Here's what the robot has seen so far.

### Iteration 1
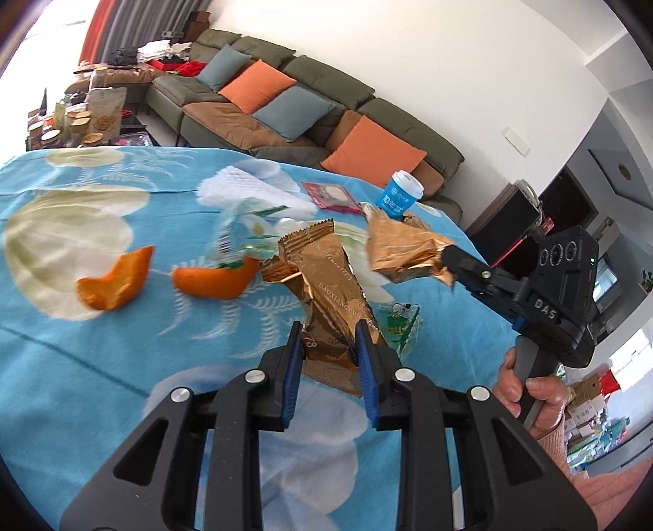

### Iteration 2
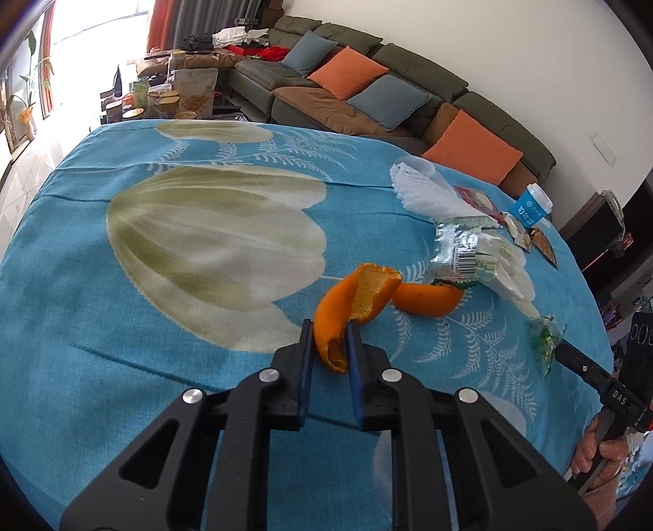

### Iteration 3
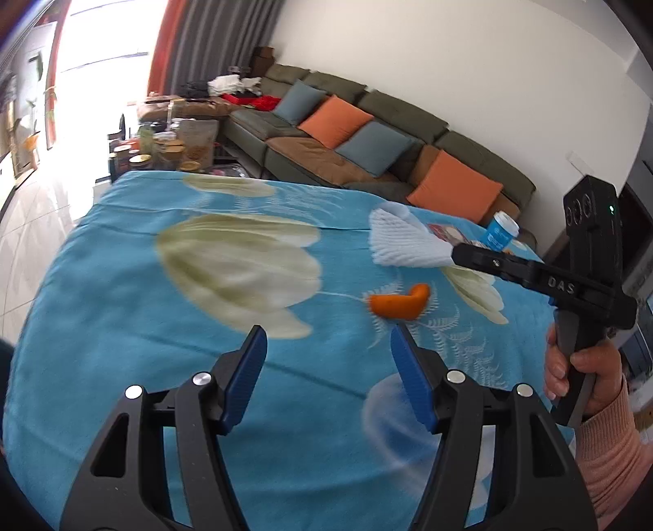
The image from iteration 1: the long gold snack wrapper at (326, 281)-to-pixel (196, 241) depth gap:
6.7 cm
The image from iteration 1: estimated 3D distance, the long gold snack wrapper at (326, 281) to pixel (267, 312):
8.2 cm
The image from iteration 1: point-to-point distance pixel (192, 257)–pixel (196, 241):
1.8 cm
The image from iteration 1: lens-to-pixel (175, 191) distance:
20.9 cm
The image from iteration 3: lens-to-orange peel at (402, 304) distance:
21.1 cm
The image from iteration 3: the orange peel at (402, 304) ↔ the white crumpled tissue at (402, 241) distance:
9.1 cm
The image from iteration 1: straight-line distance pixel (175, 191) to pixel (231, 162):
9.8 cm
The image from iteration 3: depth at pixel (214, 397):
6.4 cm
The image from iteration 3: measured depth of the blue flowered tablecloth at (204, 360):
13.4 cm
